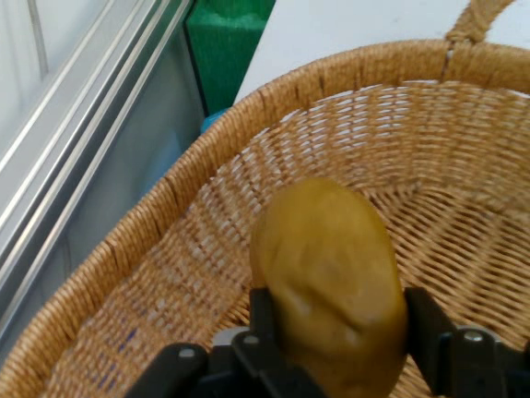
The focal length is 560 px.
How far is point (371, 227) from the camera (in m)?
0.179
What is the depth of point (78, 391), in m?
0.259
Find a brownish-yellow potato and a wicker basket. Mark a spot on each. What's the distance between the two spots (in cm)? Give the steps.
Brownish-yellow potato: at (322, 254), depth ≈ 17.2 cm
Wicker basket: at (418, 125), depth ≈ 32.8 cm
Difference in the image plane ≈ 10.4 cm
Depth difference = 32.8 - 17.2 = 15.6 cm
Total distance = sqrt(difference in the image plane^2 + depth difference^2) = sqrt(10.4^2 + 15.6^2) = 18.7 cm
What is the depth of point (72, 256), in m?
0.594
